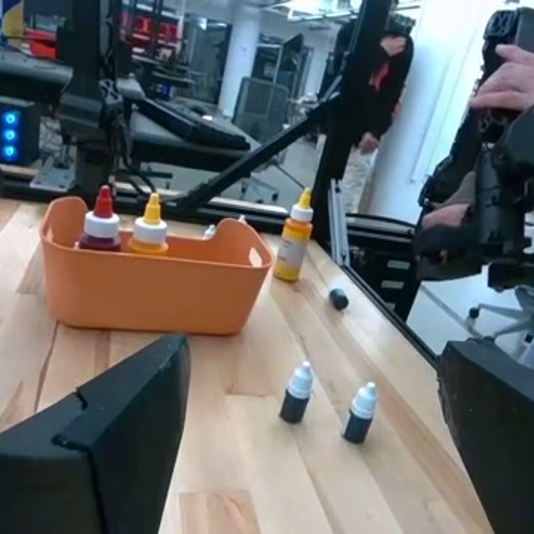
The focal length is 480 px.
The orange tray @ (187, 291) — depth? Use a full sentence. The camera's distance to the orange tray comes out to 43.4 cm.
Is the orange tray found on the right side of the jaws from the camera's view? no
